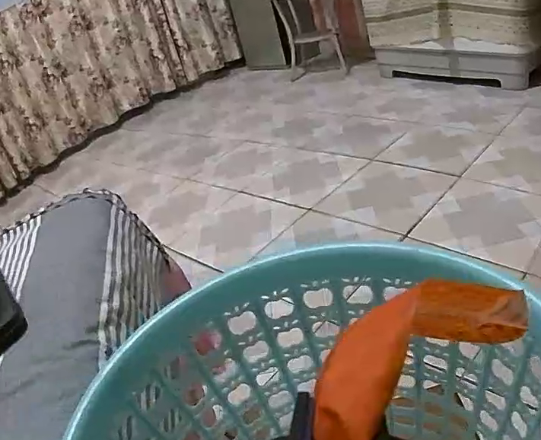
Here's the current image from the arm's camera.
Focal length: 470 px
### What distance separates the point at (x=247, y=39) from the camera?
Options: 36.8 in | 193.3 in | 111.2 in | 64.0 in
111.2 in

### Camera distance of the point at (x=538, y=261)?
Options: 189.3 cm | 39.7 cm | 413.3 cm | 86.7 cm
86.7 cm

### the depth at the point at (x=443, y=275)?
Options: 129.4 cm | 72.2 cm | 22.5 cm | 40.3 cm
22.5 cm

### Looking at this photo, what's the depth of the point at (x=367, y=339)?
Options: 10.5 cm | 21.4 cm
10.5 cm

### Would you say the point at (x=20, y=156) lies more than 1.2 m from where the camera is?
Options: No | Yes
Yes

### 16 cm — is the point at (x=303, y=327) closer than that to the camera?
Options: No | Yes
No

